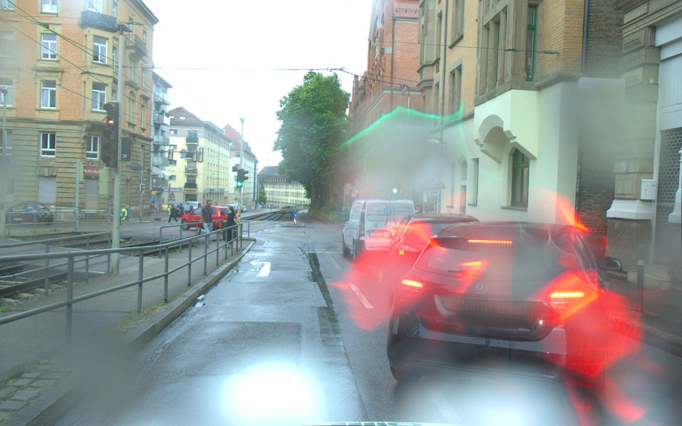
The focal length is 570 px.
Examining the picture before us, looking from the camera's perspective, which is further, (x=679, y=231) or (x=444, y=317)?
(x=679, y=231)

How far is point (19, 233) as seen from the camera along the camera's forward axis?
23.2 metres

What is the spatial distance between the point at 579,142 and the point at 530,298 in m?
12.1

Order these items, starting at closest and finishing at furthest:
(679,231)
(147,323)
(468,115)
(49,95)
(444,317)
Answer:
(444,317), (147,323), (679,231), (468,115), (49,95)

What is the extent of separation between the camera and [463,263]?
448 centimetres

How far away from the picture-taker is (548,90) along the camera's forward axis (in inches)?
624

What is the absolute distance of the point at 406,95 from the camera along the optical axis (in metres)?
53.2

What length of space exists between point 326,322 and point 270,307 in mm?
1540

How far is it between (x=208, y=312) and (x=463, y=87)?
1863 cm

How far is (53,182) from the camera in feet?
151

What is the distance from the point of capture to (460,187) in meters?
24.9

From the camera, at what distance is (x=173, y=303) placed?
900cm

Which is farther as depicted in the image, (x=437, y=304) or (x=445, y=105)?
(x=445, y=105)

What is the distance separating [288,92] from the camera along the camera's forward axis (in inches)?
3149

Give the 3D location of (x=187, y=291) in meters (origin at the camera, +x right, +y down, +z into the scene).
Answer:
(-2.79, 1.38, 10.07)

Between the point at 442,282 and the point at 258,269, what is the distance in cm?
1053

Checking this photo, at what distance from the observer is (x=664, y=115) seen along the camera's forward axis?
11.1 m

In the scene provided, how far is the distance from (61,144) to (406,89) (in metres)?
29.5

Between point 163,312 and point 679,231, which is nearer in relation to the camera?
point 163,312

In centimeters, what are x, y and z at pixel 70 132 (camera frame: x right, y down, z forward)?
(-2189, -583, 4553)

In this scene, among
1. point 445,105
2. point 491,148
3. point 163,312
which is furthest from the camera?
point 445,105

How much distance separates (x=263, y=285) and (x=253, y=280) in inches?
44.5

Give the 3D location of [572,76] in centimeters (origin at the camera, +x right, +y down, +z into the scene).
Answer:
(587, -331, 1493)
